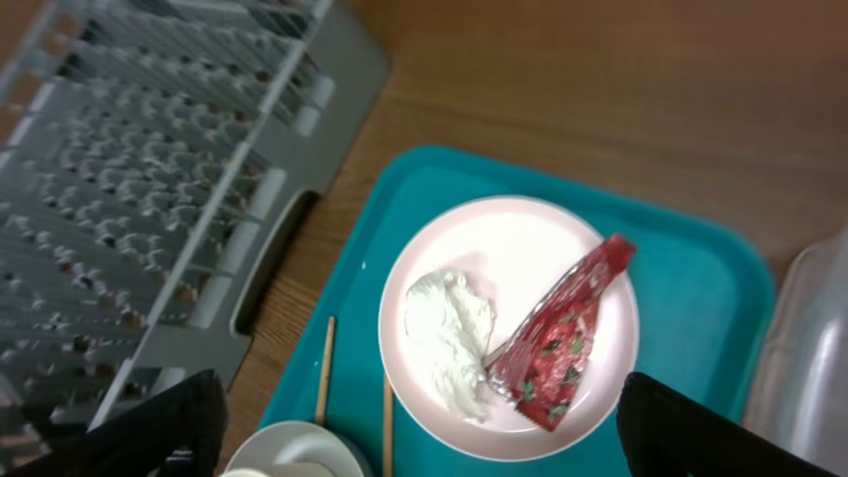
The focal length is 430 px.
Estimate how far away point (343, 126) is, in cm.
42.5
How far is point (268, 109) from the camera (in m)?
0.353
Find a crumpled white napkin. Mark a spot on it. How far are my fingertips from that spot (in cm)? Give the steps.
Where the fingertips would meet: at (419, 394), depth ~ 9.5 cm
Crumpled white napkin: at (448, 337), depth ~ 32.3 cm
Ahead = object depth - fingertip depth = 32.3 - 9.5 = 22.8 cm
Right of the fingertips ~ 2.1 cm
Down from the fingertips ~ 4.1 cm
Distance = sqrt(ahead**2 + right**2 + down**2) = sqrt(22.8**2 + 2.1**2 + 4.1**2) = 23.3 cm
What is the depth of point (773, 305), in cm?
25.5
